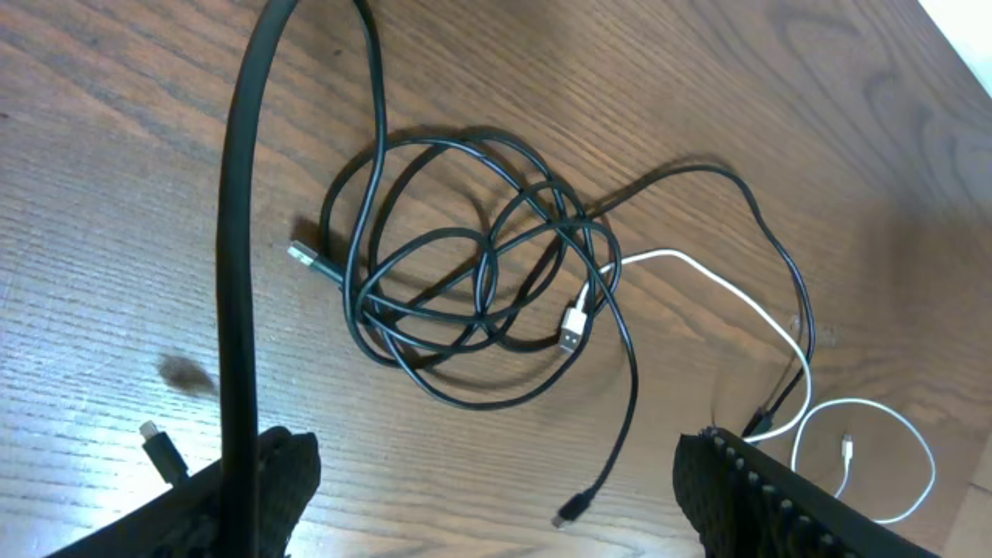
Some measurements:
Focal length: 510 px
[request] Please say distance from gripper finger tip until the small plug located at (574, 323). Use cm. Roughly is fine. Format: JSON
[reply] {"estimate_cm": 24}
